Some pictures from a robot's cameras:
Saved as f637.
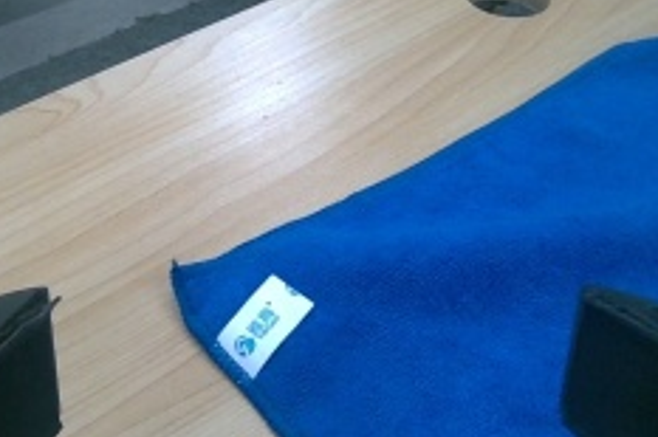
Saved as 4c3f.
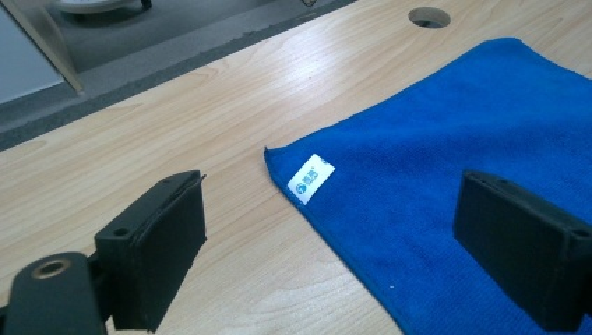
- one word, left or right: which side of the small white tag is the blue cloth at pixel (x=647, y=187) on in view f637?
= right
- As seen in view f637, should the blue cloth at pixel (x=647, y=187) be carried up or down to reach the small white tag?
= down
